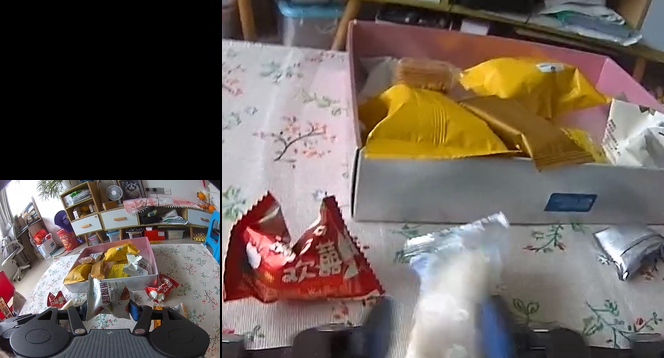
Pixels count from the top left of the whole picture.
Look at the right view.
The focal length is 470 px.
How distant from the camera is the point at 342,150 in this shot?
0.984ft

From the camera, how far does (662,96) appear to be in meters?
1.394

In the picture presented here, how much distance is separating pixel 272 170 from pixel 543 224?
0.544 ft

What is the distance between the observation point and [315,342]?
0.092 metres

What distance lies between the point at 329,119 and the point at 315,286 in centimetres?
16.9

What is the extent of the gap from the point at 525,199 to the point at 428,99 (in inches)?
3.04

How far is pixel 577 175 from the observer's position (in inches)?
10.08

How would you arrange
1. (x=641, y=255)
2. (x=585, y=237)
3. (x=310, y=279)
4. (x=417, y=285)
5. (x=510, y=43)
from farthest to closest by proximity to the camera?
(x=510, y=43)
(x=585, y=237)
(x=641, y=255)
(x=417, y=285)
(x=310, y=279)

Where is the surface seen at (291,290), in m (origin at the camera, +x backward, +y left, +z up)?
(-0.183, 0.063, -0.046)

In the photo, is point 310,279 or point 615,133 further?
point 615,133

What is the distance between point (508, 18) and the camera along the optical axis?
3.667ft

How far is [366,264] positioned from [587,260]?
0.129 meters

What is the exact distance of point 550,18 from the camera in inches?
44.51

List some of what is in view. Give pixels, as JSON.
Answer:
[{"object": "clear wafer pack", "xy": [449, 320]}]

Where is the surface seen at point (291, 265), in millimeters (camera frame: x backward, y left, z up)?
(-180, 61, -34)

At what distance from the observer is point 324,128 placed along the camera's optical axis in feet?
1.039

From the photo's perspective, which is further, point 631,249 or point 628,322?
point 631,249

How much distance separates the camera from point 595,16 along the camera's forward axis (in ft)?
3.761
